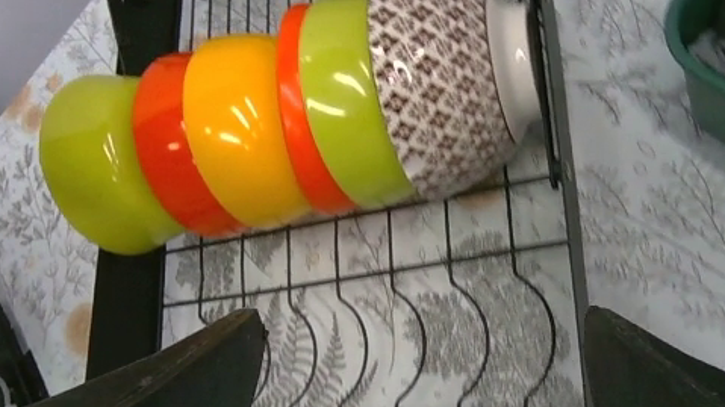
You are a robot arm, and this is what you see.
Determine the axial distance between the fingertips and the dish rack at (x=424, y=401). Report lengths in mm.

68 mm or so.

